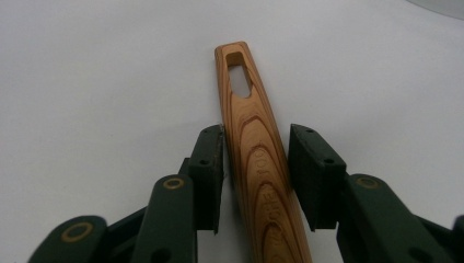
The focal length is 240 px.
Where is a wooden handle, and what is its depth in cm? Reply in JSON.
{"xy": [269, 208], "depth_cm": 7.8}
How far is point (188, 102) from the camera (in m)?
0.11
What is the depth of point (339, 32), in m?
0.12
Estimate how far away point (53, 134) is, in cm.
11.1
